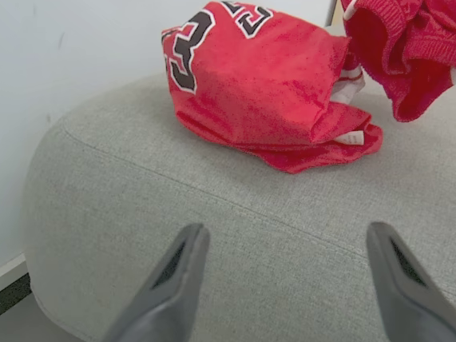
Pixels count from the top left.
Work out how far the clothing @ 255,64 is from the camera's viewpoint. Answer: 320 millimeters
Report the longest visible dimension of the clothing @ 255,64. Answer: 212 millimeters
